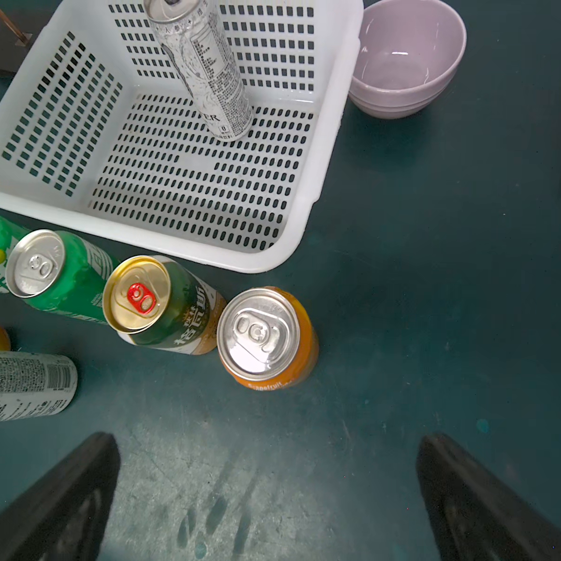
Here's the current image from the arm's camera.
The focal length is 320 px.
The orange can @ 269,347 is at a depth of 198 millimeters.
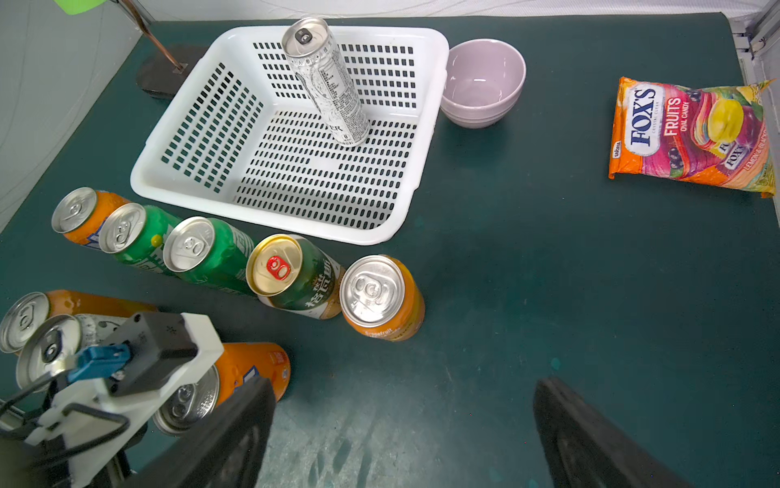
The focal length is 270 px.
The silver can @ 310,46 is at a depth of 292 millimeters.
